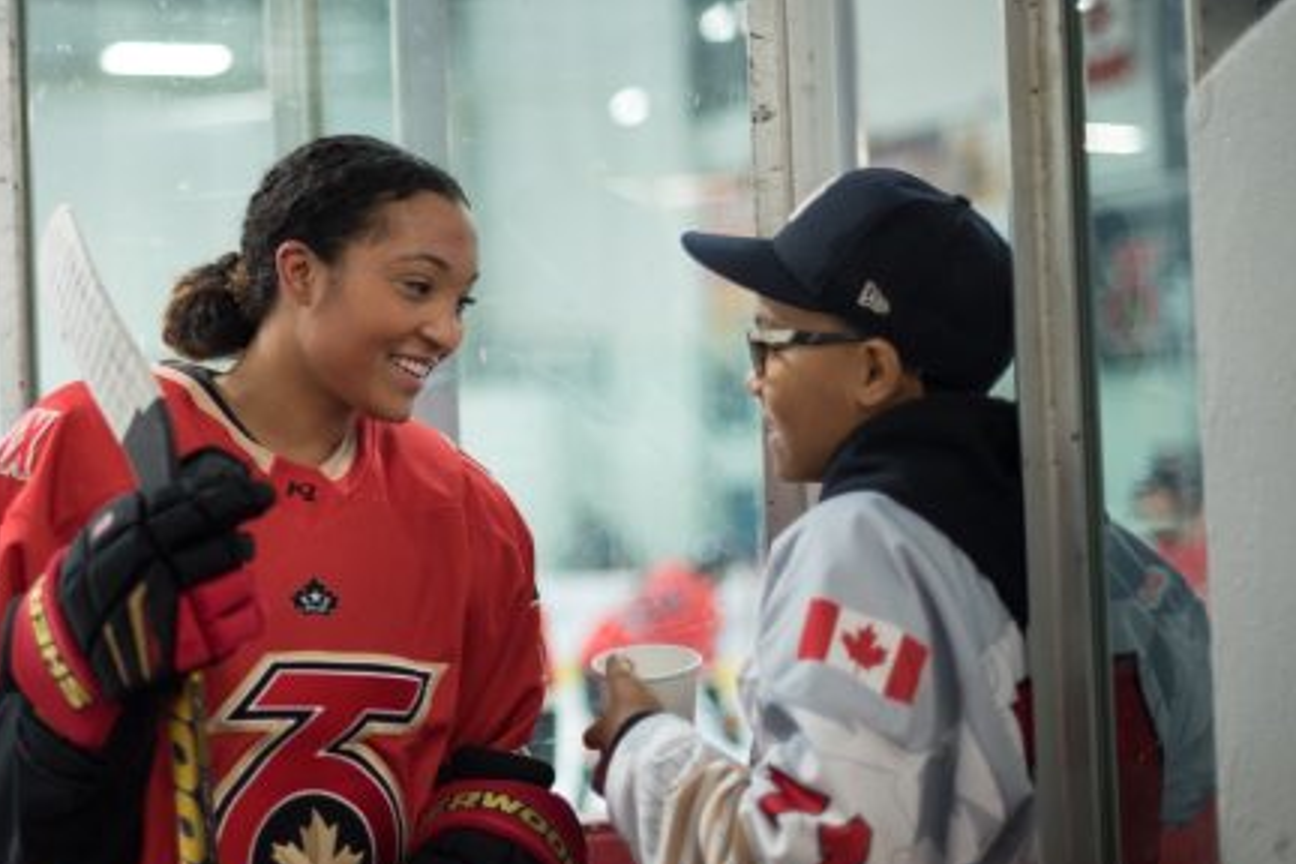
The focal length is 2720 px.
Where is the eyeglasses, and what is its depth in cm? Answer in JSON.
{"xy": [787, 340], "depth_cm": 212.0}
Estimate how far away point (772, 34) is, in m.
2.466
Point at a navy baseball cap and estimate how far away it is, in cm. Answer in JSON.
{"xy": [889, 271], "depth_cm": 207.1}
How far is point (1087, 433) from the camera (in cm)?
202.0
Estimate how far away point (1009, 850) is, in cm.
205.2
